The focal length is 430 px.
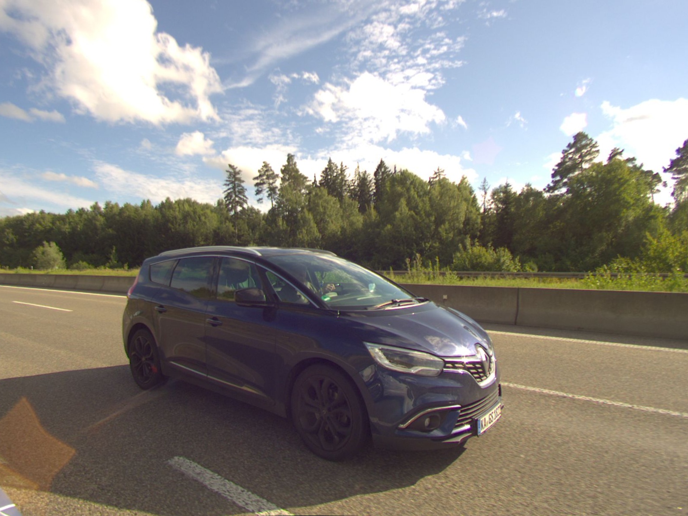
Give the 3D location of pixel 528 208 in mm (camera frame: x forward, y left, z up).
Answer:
(56317, -23252, 6076)

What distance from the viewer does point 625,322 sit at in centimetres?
863

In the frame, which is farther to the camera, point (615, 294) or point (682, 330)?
point (615, 294)

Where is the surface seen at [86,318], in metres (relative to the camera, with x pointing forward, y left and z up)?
(11.19, 7.02, -1.60)

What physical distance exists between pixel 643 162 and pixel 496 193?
1779 cm

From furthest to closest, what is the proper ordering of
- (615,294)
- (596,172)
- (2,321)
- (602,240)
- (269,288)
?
(596,172) → (602,240) → (2,321) → (615,294) → (269,288)

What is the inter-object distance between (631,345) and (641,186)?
5548 centimetres

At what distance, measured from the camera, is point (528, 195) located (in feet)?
185

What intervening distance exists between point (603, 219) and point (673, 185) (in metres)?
10.2

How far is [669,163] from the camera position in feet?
213

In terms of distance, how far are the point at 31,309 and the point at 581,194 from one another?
2220 inches

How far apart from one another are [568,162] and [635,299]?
2271 inches

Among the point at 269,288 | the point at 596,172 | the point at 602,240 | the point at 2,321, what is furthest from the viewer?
the point at 596,172

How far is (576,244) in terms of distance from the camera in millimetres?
52347

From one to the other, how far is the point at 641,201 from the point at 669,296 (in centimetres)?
5281

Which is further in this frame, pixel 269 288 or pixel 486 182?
pixel 486 182

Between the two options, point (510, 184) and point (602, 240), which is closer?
point (602, 240)

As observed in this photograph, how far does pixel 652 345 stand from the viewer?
7.40m

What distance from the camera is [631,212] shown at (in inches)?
1952

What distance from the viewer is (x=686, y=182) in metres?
52.7

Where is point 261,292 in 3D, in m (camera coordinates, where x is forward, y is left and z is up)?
(5.56, 1.09, -0.44)

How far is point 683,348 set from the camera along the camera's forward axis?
23.6ft

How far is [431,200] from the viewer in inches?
2621
